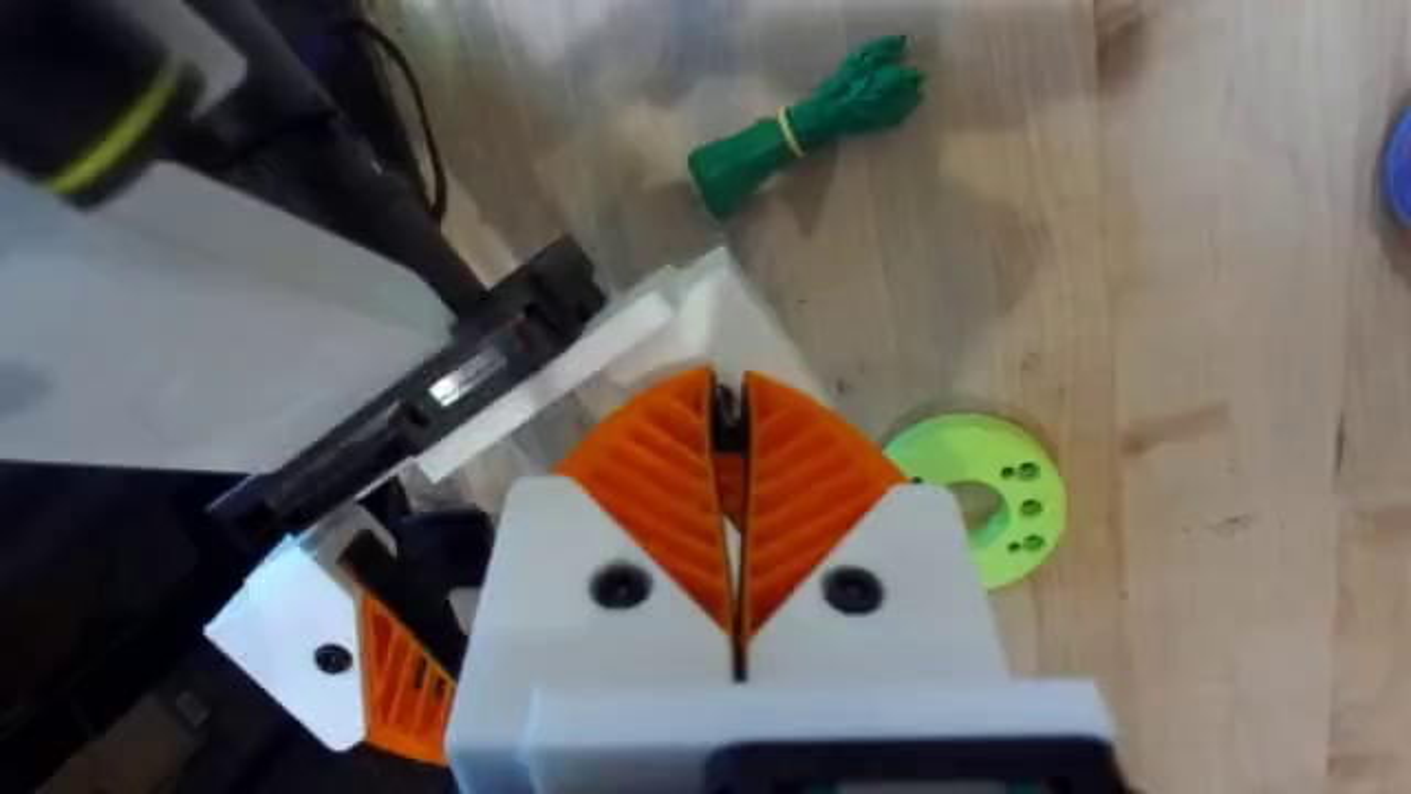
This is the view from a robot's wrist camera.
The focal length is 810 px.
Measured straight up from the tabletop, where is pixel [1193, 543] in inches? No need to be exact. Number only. 0
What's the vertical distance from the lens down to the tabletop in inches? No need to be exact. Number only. 14
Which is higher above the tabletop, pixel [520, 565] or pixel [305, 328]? pixel [520, 565]
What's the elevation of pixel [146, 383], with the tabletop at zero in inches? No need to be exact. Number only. 10
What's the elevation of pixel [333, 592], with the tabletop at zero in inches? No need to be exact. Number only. 8
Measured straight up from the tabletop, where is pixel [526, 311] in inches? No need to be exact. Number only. 7
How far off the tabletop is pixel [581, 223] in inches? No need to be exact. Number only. 0
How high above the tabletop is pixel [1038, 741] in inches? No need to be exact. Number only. 12
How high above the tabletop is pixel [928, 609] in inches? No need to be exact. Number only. 11
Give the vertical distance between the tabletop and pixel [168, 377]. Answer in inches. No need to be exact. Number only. 9
